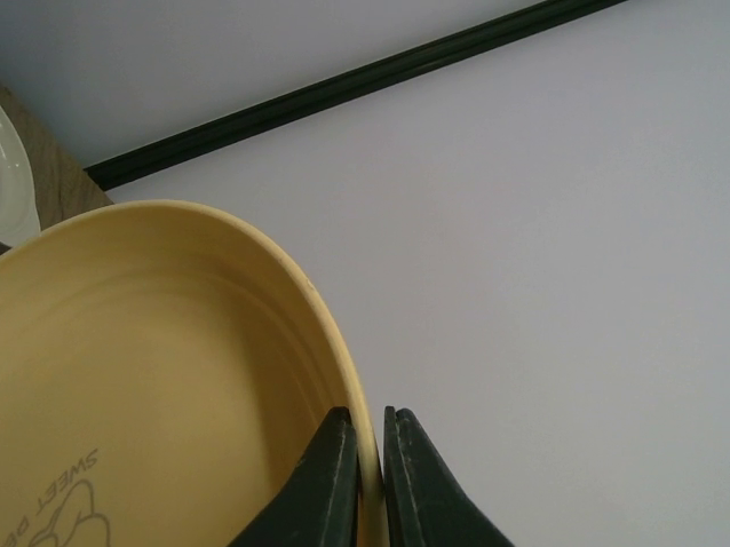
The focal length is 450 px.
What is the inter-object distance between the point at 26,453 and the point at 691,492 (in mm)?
397

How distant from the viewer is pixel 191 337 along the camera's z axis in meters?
0.149

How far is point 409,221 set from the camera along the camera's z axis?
0.506 meters

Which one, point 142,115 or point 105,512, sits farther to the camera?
point 142,115

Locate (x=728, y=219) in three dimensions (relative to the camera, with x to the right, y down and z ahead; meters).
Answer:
(0.353, -0.053, 0.431)

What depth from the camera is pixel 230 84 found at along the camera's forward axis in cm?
61.3

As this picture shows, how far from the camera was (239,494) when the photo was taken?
0.418 ft

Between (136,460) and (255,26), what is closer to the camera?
(136,460)

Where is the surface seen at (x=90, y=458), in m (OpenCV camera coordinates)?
(-0.086, 0.058, 0.138)

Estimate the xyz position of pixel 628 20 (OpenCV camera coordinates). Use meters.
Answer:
(0.375, -0.361, 0.630)

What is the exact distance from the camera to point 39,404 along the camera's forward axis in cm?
14.6

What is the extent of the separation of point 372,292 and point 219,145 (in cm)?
35.6

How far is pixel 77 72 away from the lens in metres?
0.544

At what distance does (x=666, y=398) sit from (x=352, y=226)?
340mm

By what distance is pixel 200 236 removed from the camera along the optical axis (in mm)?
142

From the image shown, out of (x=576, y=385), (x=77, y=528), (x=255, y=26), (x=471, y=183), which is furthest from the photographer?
(x=255, y=26)

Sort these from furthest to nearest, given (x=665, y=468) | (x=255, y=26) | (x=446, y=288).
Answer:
(x=255, y=26) > (x=446, y=288) > (x=665, y=468)

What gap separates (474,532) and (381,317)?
39.4 centimetres

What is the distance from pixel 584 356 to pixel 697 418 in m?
0.089

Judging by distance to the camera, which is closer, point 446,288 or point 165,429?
point 165,429

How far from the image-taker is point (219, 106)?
2.082 feet

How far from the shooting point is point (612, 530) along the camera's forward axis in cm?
31.4
